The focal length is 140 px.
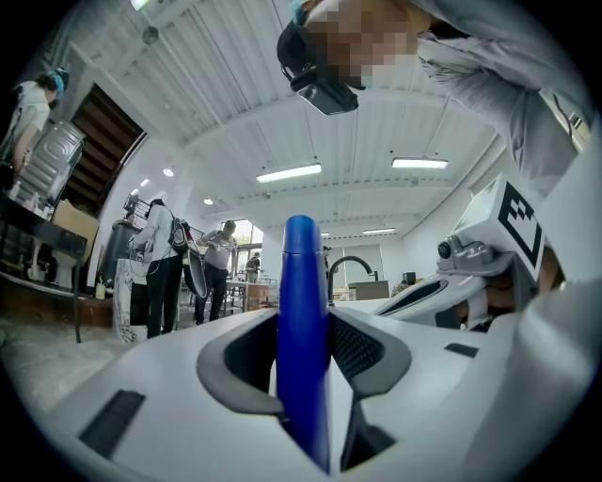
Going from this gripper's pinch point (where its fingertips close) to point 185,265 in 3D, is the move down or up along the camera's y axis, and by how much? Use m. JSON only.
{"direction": "down", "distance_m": 0.152}

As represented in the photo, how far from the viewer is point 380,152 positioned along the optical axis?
6.823 feet

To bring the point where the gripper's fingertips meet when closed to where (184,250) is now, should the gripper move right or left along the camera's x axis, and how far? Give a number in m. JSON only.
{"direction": "left", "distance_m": 1.038}

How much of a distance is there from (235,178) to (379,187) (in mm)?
3129

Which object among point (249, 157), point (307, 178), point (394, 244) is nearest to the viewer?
point (249, 157)

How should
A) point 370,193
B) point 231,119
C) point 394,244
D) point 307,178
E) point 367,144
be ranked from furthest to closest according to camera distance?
point 394,244
point 370,193
point 307,178
point 367,144
point 231,119

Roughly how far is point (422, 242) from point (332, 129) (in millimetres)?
4768

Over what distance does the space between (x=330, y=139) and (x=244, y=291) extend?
139.03 inches

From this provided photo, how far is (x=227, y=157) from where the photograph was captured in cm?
223.8

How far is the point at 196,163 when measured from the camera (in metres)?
2.06

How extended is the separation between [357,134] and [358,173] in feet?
3.04

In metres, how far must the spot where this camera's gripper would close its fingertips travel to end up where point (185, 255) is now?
1.34

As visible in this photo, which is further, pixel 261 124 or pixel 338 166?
pixel 338 166

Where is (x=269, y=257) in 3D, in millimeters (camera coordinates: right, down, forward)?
(-1164, 656, 5261)

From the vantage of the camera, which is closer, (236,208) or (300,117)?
(300,117)

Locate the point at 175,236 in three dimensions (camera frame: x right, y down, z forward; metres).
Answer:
(-1.128, -0.031, 1.040)

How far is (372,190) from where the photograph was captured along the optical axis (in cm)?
283.2

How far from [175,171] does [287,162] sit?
6.859ft

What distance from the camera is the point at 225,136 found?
1.83 metres

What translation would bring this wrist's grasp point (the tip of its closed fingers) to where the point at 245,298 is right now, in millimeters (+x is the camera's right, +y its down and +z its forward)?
(-1303, 1350, 3013)

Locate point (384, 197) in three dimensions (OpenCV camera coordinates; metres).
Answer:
(2.202, -1.129, 3.329)

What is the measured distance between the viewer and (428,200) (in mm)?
3207

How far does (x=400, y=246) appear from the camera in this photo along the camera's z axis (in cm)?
494.2

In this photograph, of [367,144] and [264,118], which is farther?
[367,144]

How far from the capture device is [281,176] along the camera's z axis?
92.98 inches

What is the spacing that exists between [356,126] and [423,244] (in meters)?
4.54

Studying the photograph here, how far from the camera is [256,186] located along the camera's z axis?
3098 millimetres
